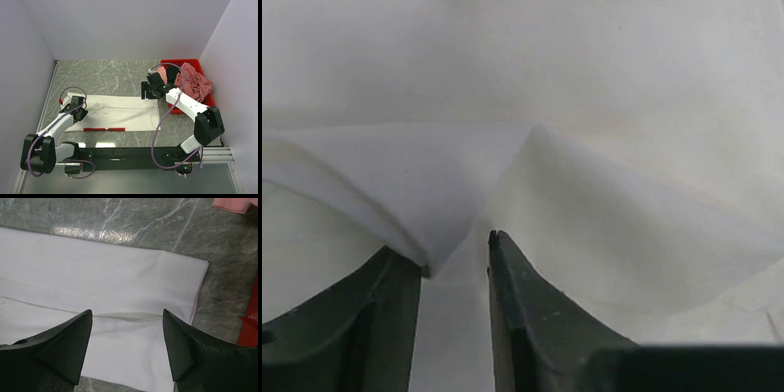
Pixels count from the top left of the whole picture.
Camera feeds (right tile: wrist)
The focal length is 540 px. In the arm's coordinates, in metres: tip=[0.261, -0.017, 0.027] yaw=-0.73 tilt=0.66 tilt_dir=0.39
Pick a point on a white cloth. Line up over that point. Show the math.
White cloth: at (518, 25)
Going straight down, the gripper lands at: (449, 235)
Offset right in the picture ≈ 0.022 m
Offset up in the picture ≈ 0.058 m
Picture right, in the arm's axes = (cos(yaw), sin(yaw)) = (cos(-0.73), sin(-0.73)) = (0.745, -0.667)
Picture up, in the arm's axes = (-sin(yaw), cos(yaw)) = (0.667, 0.745)
Move = offset right × picture right + offset up × picture up = 0.022 × (0.745, -0.667) + 0.058 × (0.667, 0.745) = (0.055, 0.029) m
Target = tip + move = (0.261, -0.017) + (0.055, 0.029) = (0.316, 0.012) m
Distance to move = √(0.055² + 0.029²) = 0.062 m
Already lined up (within 0.02 m)? 0.062 ≥ 0.02, so no
